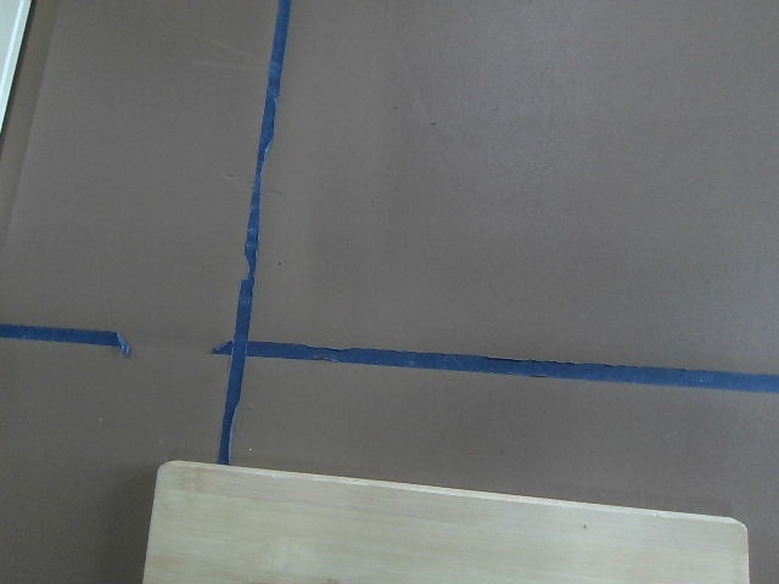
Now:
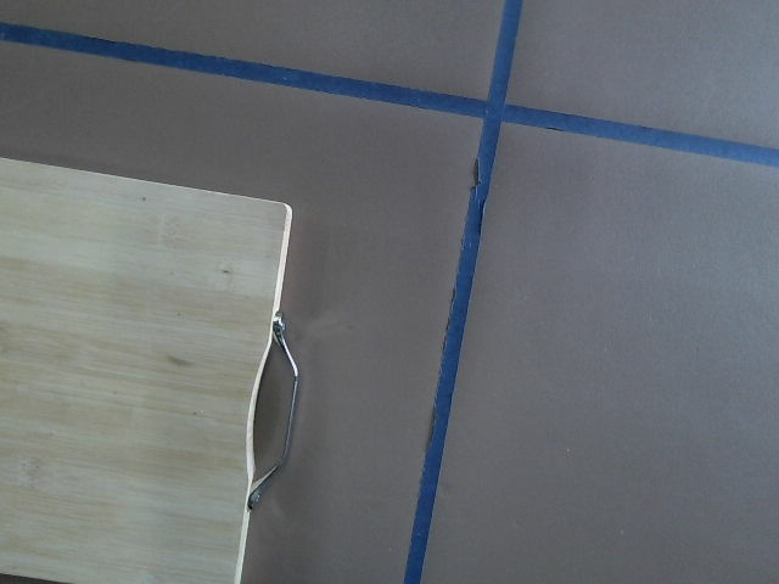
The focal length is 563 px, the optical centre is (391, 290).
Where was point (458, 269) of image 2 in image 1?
out of view
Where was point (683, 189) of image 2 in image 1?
out of view
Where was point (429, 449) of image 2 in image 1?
out of view
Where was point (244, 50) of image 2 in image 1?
[653, 356]
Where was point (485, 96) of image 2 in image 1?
out of view
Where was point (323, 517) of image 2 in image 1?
out of view
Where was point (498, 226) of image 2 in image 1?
out of view
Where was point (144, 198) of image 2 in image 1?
[584, 526]
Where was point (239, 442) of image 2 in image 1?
out of view
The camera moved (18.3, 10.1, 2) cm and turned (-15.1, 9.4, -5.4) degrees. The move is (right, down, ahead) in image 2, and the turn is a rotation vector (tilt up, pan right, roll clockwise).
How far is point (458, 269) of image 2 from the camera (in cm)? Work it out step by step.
Match in image 1: out of view, so can't triangulate
Depth by eye ≈ 33.8 cm
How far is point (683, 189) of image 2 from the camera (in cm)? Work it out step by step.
Match in image 1: out of view, so can't triangulate
Depth by eye ≈ 33.6 cm
